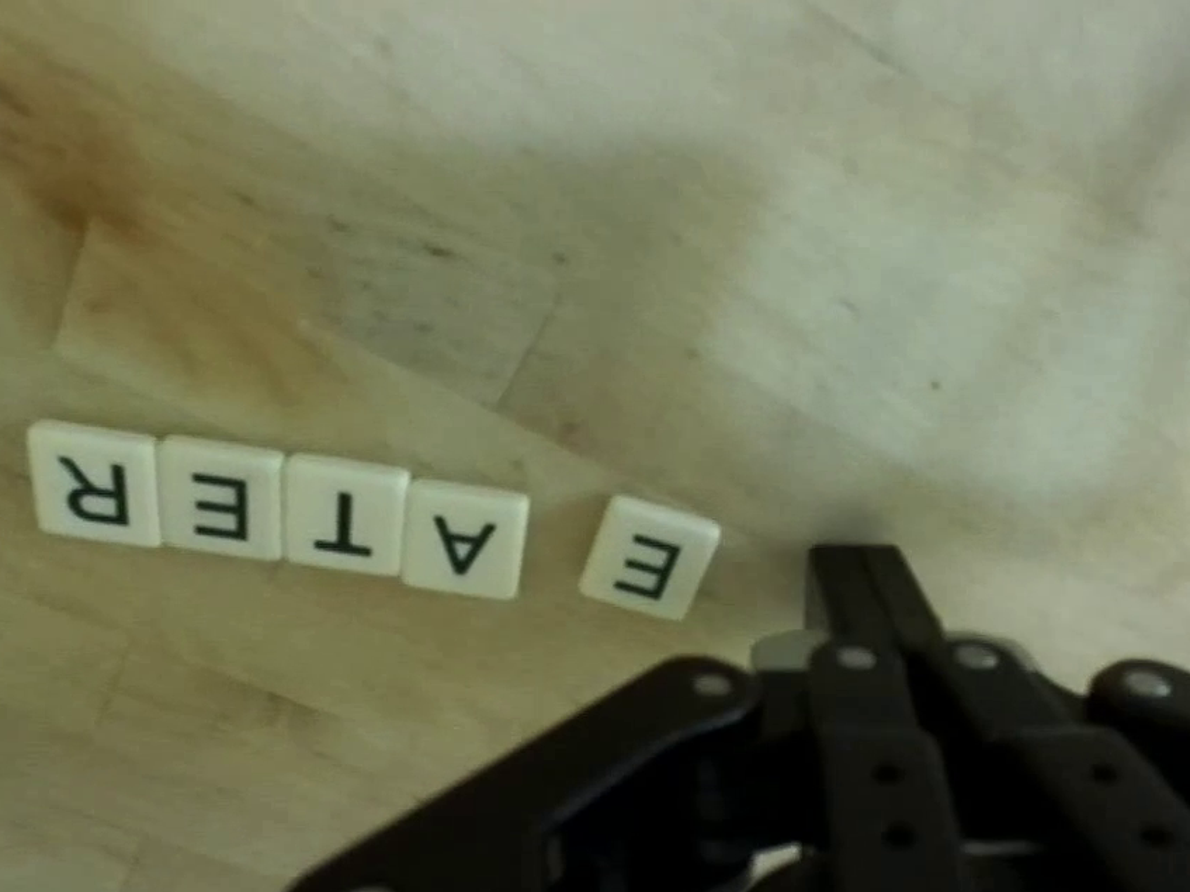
Tell me if the tile @ [90, 461] would slide into a 4 centimeters opening without touching the sides.
Answer: Yep
Depth estimate for the tile @ [90, 461], please. Measure in cm.
Answer: Around 15.6 centimeters
